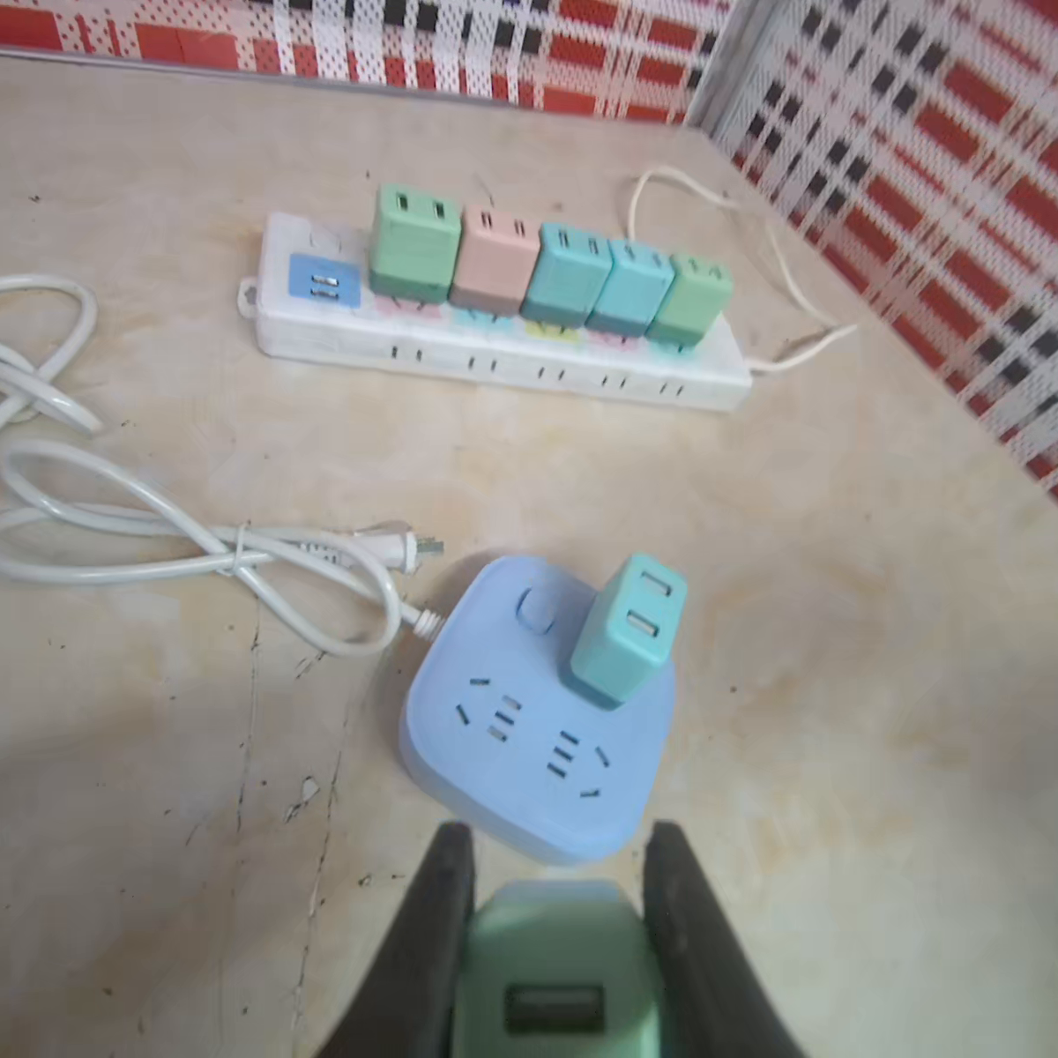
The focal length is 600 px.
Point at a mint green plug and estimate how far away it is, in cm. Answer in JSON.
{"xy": [414, 233], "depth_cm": 29.2}
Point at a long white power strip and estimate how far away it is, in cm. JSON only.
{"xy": [320, 317], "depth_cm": 29.6}
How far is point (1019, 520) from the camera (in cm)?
48.3
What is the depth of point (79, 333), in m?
0.263
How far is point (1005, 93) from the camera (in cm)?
53.8
